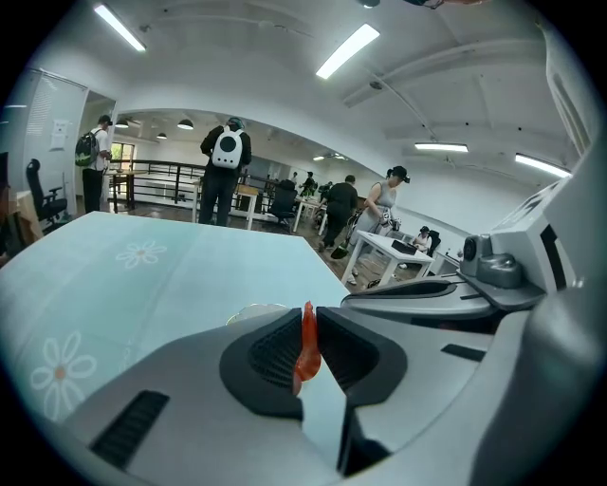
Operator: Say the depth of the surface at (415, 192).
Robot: Approximately 3.65 meters.
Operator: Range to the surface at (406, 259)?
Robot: Approximately 1.07 meters.
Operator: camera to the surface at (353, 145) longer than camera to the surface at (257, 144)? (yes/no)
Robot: No.
